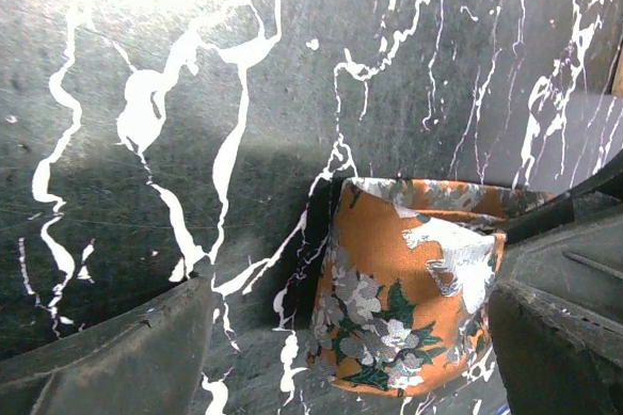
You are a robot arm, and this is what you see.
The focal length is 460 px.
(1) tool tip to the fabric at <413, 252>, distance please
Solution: 2.4 centimetres
